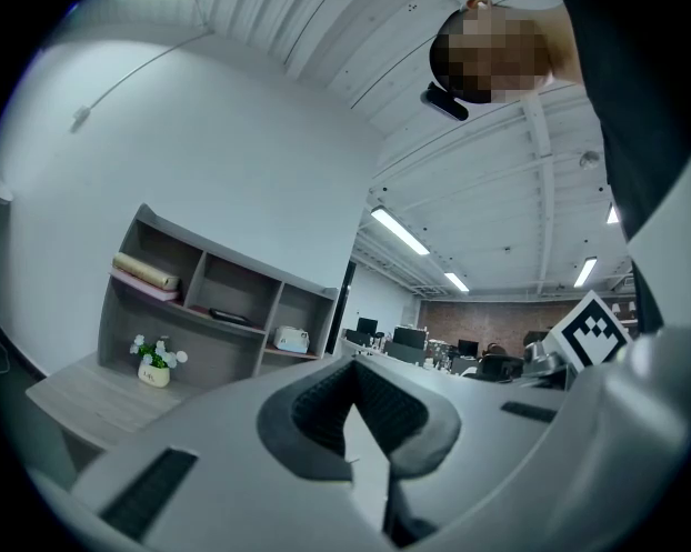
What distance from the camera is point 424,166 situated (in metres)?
1.521

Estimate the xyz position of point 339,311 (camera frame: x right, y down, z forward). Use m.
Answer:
(-0.151, 0.867, 4.007)

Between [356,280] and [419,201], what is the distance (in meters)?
2.524

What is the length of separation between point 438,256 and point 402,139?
2556 millimetres

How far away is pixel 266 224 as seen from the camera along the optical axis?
0.718 metres

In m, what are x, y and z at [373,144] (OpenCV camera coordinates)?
(0.238, -1.139, 1.220)

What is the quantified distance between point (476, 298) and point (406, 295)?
213.6cm

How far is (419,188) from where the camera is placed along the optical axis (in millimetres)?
1838

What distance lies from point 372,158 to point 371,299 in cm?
358.2

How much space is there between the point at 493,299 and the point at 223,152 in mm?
5815

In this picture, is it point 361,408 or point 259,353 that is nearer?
point 361,408

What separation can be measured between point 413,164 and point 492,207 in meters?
1.189

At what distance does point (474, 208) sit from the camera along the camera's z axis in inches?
70.01

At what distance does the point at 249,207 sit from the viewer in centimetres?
67.3

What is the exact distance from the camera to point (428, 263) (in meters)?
3.642

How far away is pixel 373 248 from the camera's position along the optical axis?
3.451 m

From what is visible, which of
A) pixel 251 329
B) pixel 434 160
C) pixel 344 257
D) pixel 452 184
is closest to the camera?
pixel 251 329

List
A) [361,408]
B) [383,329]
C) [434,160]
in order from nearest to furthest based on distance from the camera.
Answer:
[361,408] → [434,160] → [383,329]

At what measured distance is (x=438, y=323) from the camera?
15.399 feet

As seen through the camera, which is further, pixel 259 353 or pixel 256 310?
pixel 256 310

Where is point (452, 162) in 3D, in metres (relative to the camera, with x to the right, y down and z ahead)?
(1.102, -1.184, 1.352)

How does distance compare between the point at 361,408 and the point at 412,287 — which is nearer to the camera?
the point at 361,408

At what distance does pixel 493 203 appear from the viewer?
1.576 metres
